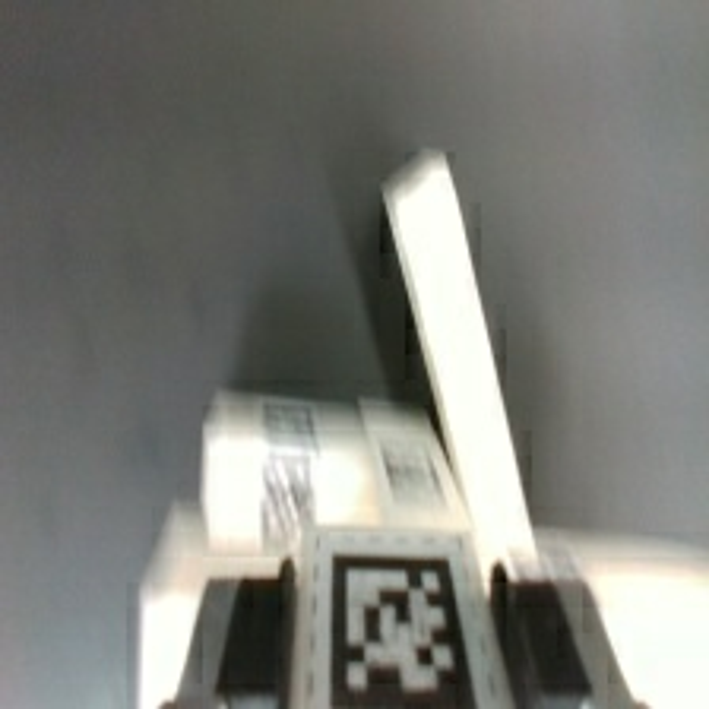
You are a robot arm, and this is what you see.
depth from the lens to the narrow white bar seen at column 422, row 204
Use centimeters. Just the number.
17.4

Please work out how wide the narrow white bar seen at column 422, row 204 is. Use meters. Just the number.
0.023

